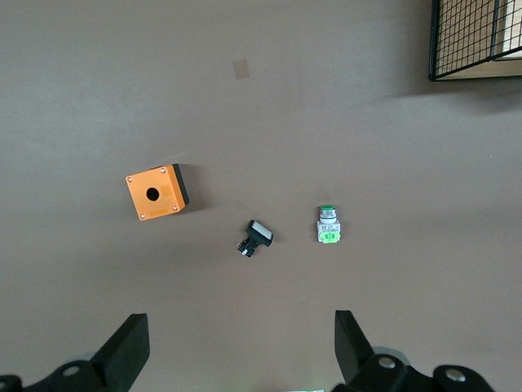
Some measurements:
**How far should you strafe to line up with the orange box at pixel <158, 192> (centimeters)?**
Lining my fingers up with the orange box at pixel <158, 192> takes a sideways move of 16.1 centimeters left.

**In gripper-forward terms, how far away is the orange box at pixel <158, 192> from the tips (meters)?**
Along where the gripper points, the separation between its tips and the orange box at pixel <158, 192> is 0.355 meters.

